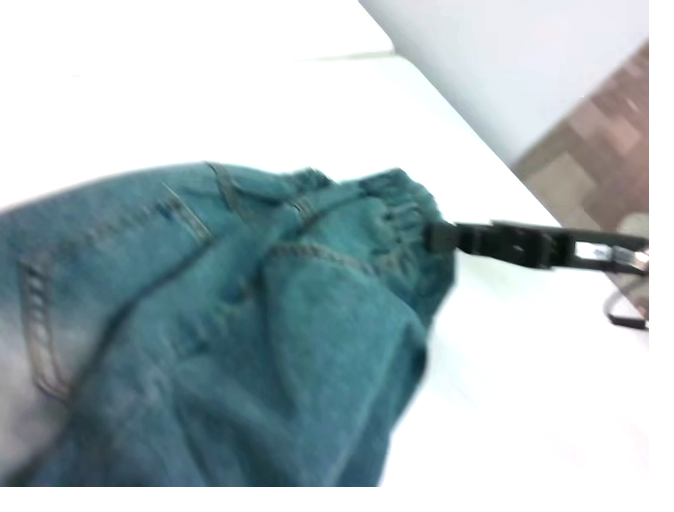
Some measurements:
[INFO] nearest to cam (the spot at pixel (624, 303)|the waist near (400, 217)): The waist near (400, 217)
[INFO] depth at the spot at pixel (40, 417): 0.260 m
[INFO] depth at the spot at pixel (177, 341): 0.293 m
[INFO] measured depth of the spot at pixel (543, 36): 0.675 m
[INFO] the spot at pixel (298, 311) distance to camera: 0.315 m
